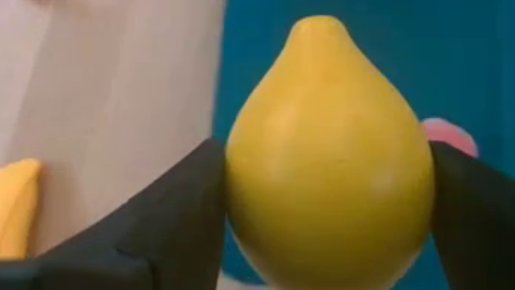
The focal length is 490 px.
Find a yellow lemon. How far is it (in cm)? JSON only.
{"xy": [330, 175], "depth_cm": 8.7}
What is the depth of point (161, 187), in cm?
7.9
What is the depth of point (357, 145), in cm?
8.9
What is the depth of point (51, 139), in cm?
26.1
